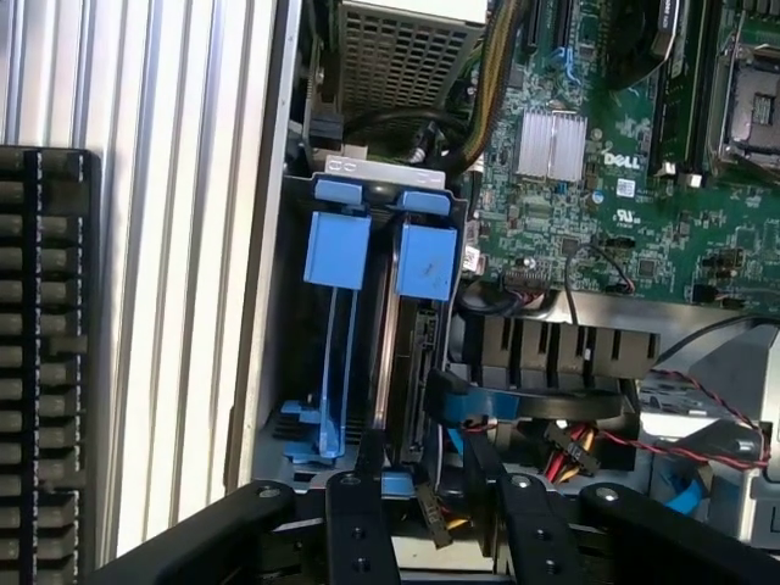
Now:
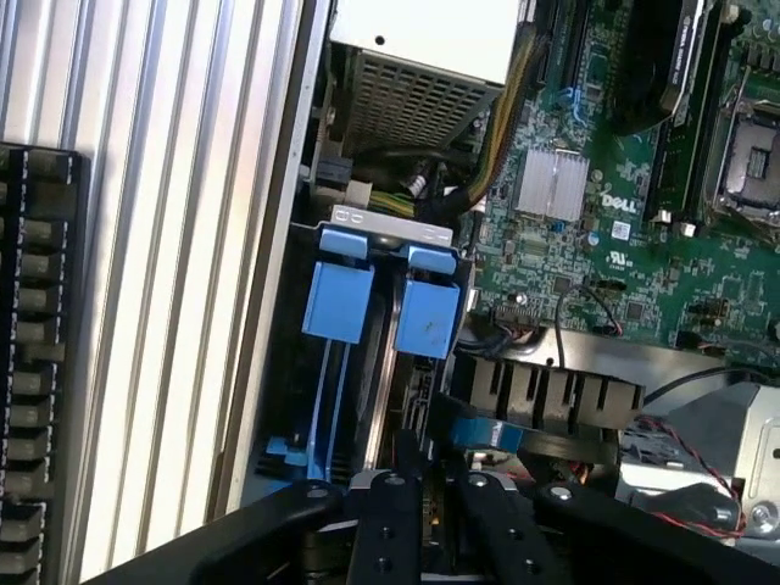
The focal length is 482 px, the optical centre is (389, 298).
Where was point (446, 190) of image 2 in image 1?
[443, 153]
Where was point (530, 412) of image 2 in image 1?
[544, 365]
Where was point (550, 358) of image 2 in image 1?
[563, 321]
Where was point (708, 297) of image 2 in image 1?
[722, 249]
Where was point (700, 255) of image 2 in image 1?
[710, 207]
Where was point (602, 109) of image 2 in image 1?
[597, 67]
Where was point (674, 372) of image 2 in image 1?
[692, 326]
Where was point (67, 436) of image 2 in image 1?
[94, 426]
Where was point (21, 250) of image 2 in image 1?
[40, 247]
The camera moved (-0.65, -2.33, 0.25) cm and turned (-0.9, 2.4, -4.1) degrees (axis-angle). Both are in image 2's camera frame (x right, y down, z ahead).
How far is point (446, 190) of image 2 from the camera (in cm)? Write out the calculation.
Same point in image 1: (443, 153)
Lens distortion: small
Corrected for the turn = (443, 153) rotated by (0.9, -2.4, 4.1) degrees = (433, 149)
Parallax in y = 149 - 190 = -41 px
Pixels from centre = 149 - 298 = -149 px
Depth = (focal length · move down - pixels from centre · move ahead) / parallax = (482 · (-2.33) - (-149) · 0.25) / (-41) = (-1123.06 - (-37.25)) / (-41) = -1085.81 / (-41) = 26.5 cm
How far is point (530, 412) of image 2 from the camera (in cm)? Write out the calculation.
Same point in image 1: (544, 365)
Lens distortion: small
Corrected for the turn = (544, 365) rotated by (0.9, -2.4, 4.1) degrees = (517, 367)
Parallax in y = 367 - 412 = -45 px
Pixels from centre = 367 - 298 = 69 px
Depth = (focal length · move down - pixels from centre · move ahead) / parallax = (482 · (-2.33) - 69 · 0.25) / (-45) = (-1123.06 - 17.25) / (-45) = -1140.31 / (-45) = 25.3 cm
